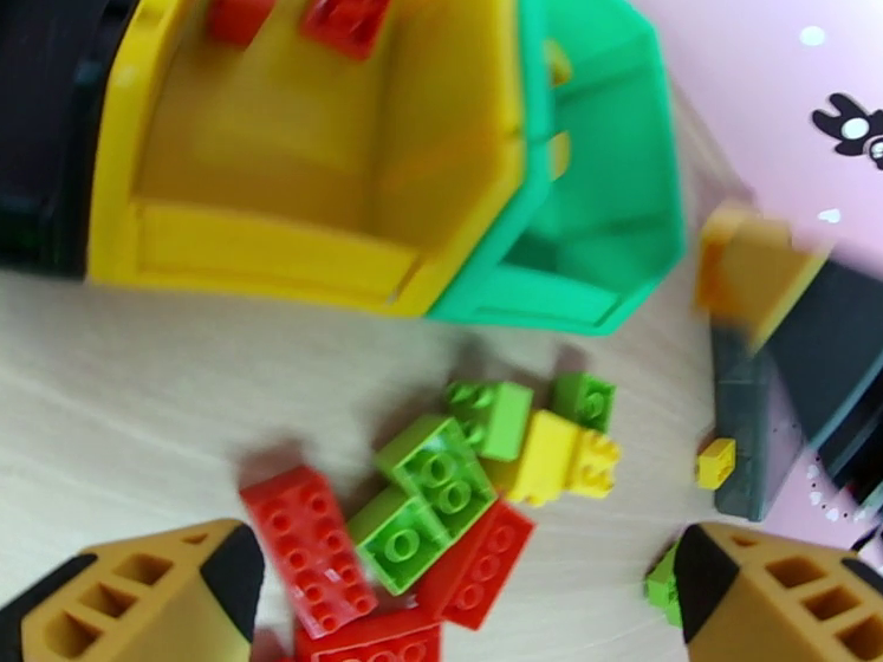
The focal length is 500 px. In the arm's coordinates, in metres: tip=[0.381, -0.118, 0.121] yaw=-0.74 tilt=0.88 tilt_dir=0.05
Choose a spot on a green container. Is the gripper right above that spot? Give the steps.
Green container: pixel (580, 246)
Going straight down, the gripper lands at: (280, 461)
Gap right in the image ~ 0.155 m
Gap up in the image ~ 0.101 m
Image right, in the arm's axes = (cos(yaw), sin(yaw)) = (cos(-0.74), sin(-0.74)) = (0.738, -0.674)
Image up, in the arm's axes = (-sin(yaw), cos(yaw)) = (0.674, 0.738)
Move = gap right * image right + gap up * image up = 0.155 * (0.738, -0.674) + 0.101 * (0.674, 0.738) = (0.182, -0.030) m
New position = tip + move = (0.381, -0.118) + (0.182, -0.030) = (0.563, -0.148) m
Length of the move = sqrt(0.182**2 + (-0.030)**2) = 0.184 m
Lined up (within 0.02 m)? 0.184 >= 0.02, so no
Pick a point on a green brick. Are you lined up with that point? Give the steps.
Green brick: pixel (492, 410)
Going straight down, the gripper lands at: (280, 461)
Gap right in the image ~ 0.080 m
Gap up in the image ~ 0.019 m
Image right, in the arm's axes = (cos(yaw), sin(yaw)) = (cos(-0.74), sin(-0.74)) = (0.738, -0.674)
Image up, in the arm's axes = (-sin(yaw), cos(yaw)) = (0.674, 0.738)
Move = gap right * image right + gap up * image up = 0.080 * (0.738, -0.674) + 0.019 * (0.674, 0.738) = (0.072, -0.040) m
New position = tip + move = (0.381, -0.118) + (0.072, -0.040) = (0.453, -0.158) m
Length of the move = sqrt(0.072**2 + (-0.040)**2) = 0.082 m
Lined up (within 0.02 m)? 0.082 >= 0.02, so no
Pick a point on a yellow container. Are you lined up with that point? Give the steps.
Yellow container: pixel (285, 169)
Going straight down, the gripper lands at: (280, 461)
Gap right in the image ~ -0.005 m
Gap up in the image ~ 0.112 m
Image right, in the arm's axes = (cos(yaw), sin(yaw)) = (cos(-0.74), sin(-0.74)) = (0.738, -0.674)
Image up, in the arm's axes = (-sin(yaw), cos(yaw)) = (0.674, 0.738)
Move = gap right * image right + gap up * image up = -0.005 * (0.738, -0.674) + 0.112 * (0.674, 0.738) = (0.072, 0.086) m
New position = tip + move = (0.381, -0.118) + (0.072, 0.086) = (0.453, -0.032) m
Length of the move = sqrt(0.072**2 + 0.086**2) = 0.112 m
Lined up (within 0.02 m)? 0.112 >= 0.02, so no
